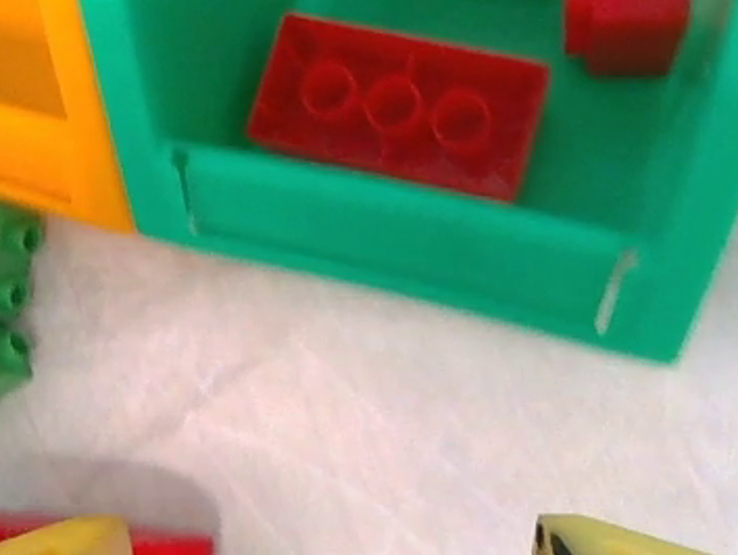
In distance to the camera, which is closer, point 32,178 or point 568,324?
point 568,324

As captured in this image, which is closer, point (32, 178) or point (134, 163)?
point (134, 163)

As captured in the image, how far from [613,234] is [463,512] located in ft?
0.261

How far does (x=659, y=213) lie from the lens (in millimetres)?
152

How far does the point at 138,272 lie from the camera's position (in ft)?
0.736

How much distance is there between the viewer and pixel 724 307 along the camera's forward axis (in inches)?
7.42

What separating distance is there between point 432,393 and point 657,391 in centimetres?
5.1

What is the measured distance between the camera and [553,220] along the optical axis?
15.6cm

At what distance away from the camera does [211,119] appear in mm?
186

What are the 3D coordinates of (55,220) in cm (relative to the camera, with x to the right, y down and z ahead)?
(-9.1, -1.7, 23.3)

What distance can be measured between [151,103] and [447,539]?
0.393 ft

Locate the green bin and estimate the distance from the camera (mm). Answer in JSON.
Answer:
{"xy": [390, 259], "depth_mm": 170}

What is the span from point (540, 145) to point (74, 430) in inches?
5.73

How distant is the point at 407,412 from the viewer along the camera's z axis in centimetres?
20.2

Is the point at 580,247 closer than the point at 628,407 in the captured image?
Yes

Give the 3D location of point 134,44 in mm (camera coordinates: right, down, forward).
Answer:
(-45, -44, 152)

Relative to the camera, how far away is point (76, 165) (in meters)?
0.182

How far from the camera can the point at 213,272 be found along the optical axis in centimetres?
21.9
